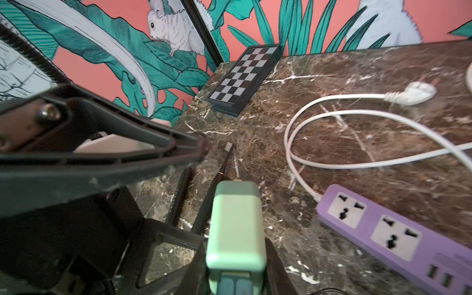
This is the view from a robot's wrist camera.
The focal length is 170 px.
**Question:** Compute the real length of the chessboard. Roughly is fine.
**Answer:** approximately 0.25 m

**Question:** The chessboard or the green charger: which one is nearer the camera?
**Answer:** the green charger

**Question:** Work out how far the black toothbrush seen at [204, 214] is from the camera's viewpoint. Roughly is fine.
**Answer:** approximately 0.32 m

